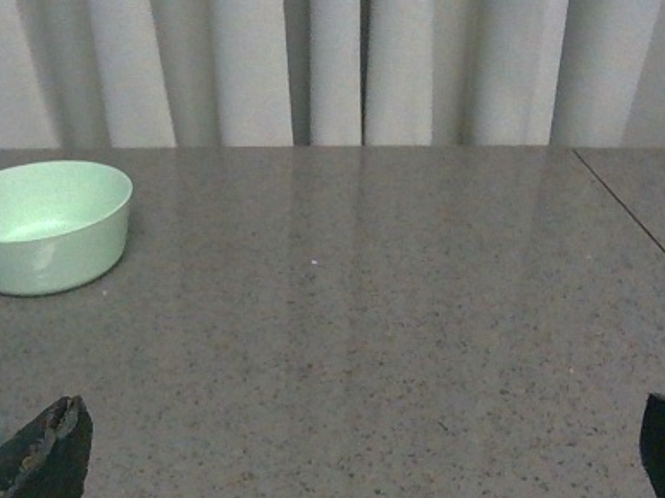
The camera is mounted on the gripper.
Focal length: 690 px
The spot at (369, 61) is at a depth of 610 millimetres.
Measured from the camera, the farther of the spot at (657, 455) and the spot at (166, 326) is the spot at (166, 326).
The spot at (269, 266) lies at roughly 439 millimetres from the camera.
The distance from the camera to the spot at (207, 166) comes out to 587 millimetres.
